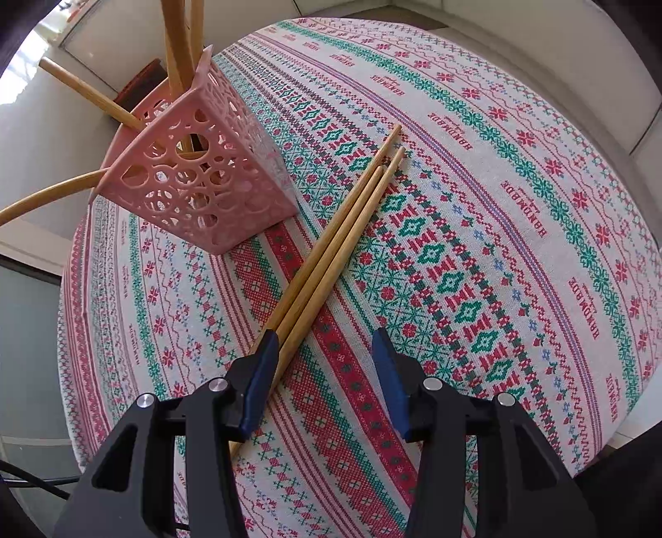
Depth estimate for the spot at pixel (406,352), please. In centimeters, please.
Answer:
11.9
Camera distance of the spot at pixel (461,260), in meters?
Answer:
0.120
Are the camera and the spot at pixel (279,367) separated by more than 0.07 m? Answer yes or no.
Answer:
Yes.
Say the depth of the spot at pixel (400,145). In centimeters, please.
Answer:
14.8
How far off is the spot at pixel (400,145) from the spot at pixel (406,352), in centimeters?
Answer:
12.7
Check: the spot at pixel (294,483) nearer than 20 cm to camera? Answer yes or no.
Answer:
Yes.
